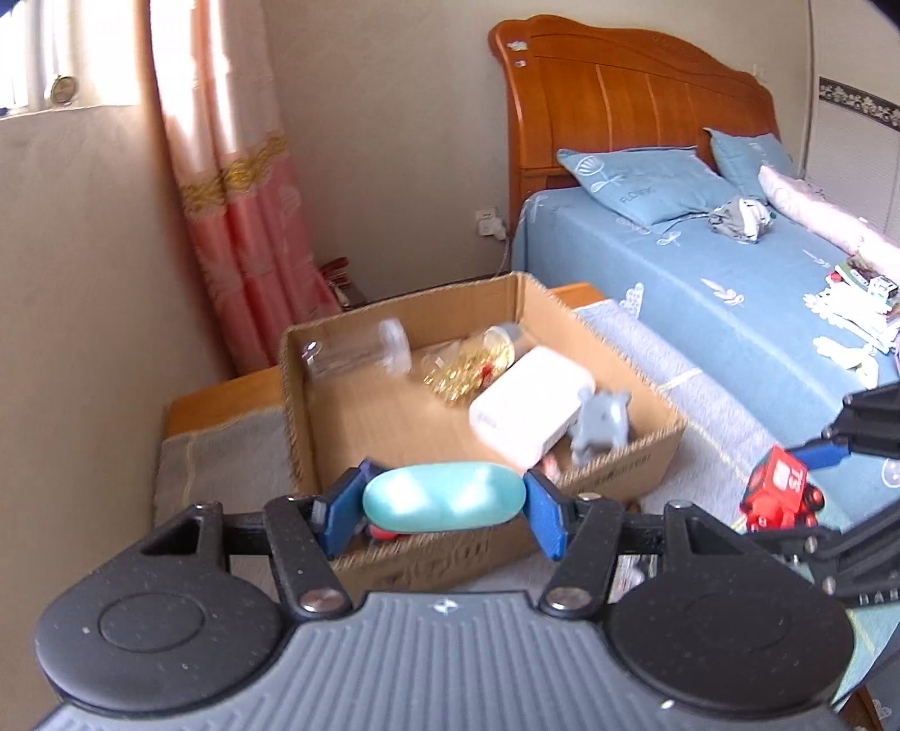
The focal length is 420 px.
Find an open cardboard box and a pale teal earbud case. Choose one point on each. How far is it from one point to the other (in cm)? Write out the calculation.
Open cardboard box: pixel (658, 445), depth ~ 24.7 cm
Pale teal earbud case: pixel (445, 505), depth ~ 12.8 cm
Difference across the image ~ 14.0 cm
Depth difference = 24.7 - 12.8 = 11.9 cm
Distance = sqrt(difference across the image**2 + depth difference**2) = sqrt(14.0**2 + 11.9**2) = 18.4 cm
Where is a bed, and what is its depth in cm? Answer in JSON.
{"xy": [732, 281], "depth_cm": 77.4}
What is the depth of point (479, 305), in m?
0.44
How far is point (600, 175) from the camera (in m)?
1.13
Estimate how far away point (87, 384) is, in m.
0.25
